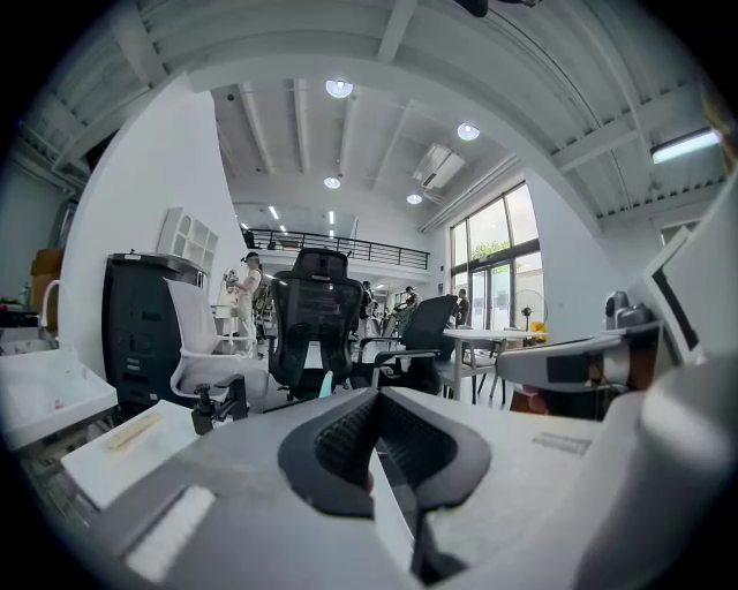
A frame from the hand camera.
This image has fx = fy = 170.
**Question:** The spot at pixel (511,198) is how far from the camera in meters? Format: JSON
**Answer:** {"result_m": 3.5}

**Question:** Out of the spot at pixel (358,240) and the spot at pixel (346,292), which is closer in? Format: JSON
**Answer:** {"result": "spot at pixel (346,292)"}

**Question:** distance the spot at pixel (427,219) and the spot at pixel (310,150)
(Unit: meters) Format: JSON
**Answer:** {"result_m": 4.6}

